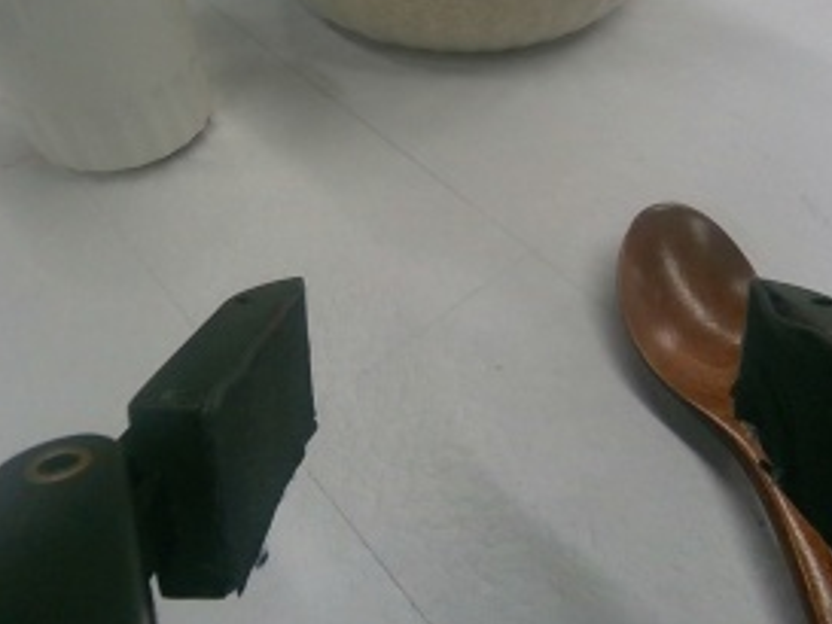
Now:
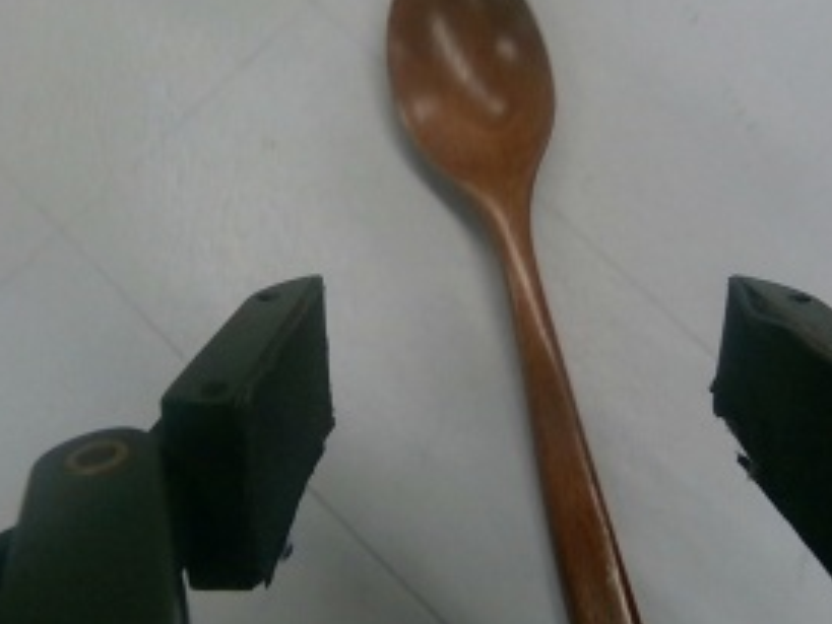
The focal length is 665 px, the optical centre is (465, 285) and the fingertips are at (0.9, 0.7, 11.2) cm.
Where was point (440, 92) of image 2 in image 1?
[678, 327]
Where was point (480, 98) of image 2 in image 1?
[719, 334]
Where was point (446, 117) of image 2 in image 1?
[687, 349]
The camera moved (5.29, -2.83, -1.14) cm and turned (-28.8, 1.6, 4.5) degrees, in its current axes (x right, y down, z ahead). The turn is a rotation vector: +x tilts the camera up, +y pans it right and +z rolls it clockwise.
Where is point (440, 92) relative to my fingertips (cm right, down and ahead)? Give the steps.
Match in image 1: (678, 327)
Lens distortion: small
Corrected for the turn = (678, 327) rotated by (28.8, -1.6, -4.5) degrees = (668, -45)
Shift in x = 668 - 440 = 228 px
Pixels from centre = 668 - 465 = 203 px
Depth = (focal length · move right - pixels from centre · move ahead) / shift = (665 · 5.29 - 203 · (-1.14)) / 228 = (3517.85 - (-231.42)) / 228 = 3749.27 / 228 = 16.4 cm
Right of the camera = (x - centre x) · depth / focal length = (440 - 465) · 16.4 / 665 = -0.6 cm
Down from the camera = (y - centre y) · depth / focal length = (92 - 285) · 16.4 / 665 = -4.8 cm
From the fingertips = (right, down, depth) - fingertips = (-0.6, -4.8, 16.4) - (0.9, 0.7, 11.2) = (-1.5, -5.5, 5.2) cm
Between the fingers? no
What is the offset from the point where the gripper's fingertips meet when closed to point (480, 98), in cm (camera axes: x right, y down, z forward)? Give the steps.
Match in image 1: (719, 334)
Lens distortion: small
Corrected for the turn = (719, 334) rotated by (28.8, -1.6, -4.5) degrees = (712, -40)
Shift in x = 712 - 480 = 232 px
Pixels from centre = 712 - 465 = 247 px
Depth = (focal length · move right - pixels from centre · move ahead) / shift = (665 · 5.29 - 247 · (-1.14)) / 232 = (3517.85 - (-281.58)) / 232 = 3799.43 / 232 = 16.4 cm
Right of the camera = (x - centre x) · depth / focal length = (480 - 465) · 16.4 / 665 = 0.4 cm
Down from the camera = (y - centre y) · depth / focal length = (98 - 285) · 16.4 / 665 = -4.6 cm
From the fingertips = (right, down, depth) - fingertips = (0.4, -4.6, 16.4) - (0.9, 0.7, 11.2) = (-0.5, -5.3, 5.2) cm
Between the fingers? no
